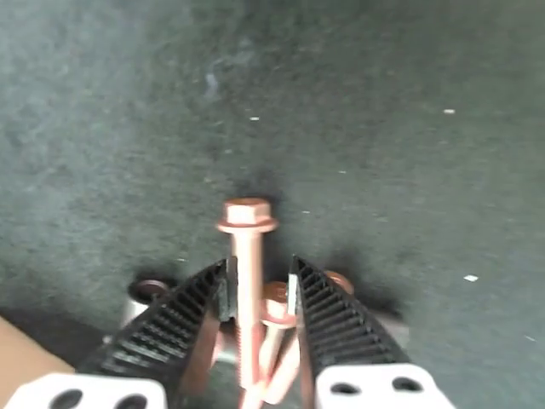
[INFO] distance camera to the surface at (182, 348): 9 centimeters
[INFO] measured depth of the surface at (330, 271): 16 centimeters
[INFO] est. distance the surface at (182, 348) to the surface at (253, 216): 6 centimeters
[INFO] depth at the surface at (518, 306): 18 centimeters
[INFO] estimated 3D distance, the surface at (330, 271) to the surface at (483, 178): 7 centimeters
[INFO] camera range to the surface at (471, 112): 13 centimeters
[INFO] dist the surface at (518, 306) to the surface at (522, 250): 3 centimeters
